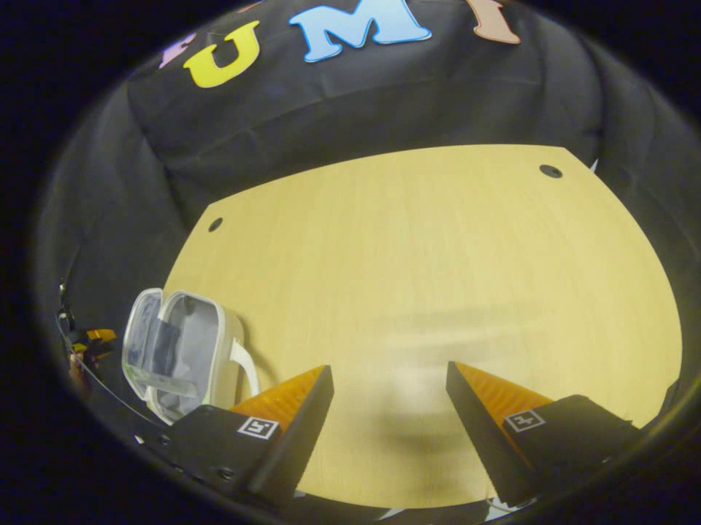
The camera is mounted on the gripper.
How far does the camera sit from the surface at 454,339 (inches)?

I'd say 9.1 in.

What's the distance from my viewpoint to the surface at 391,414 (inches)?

It's about 8.0 in away.

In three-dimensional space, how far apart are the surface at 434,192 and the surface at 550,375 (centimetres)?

It comes to 37.3 cm.

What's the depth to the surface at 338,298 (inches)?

Around 12.6 in.

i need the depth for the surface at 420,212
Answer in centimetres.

Close to 36.4 cm.

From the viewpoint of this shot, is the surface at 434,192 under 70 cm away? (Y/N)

Y

